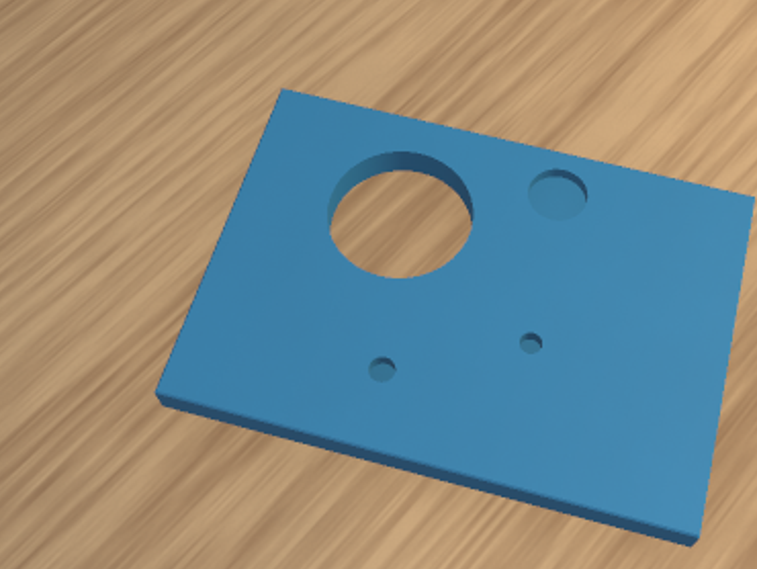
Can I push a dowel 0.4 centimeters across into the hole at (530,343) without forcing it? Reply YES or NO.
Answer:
YES.
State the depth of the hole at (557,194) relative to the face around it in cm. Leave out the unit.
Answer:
0.4
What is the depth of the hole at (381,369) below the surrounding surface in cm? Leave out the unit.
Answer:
0.4
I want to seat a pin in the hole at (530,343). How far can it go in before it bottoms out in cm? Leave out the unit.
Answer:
0.4
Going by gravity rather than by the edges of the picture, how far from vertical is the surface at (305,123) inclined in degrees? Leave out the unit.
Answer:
90
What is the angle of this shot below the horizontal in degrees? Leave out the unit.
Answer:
63
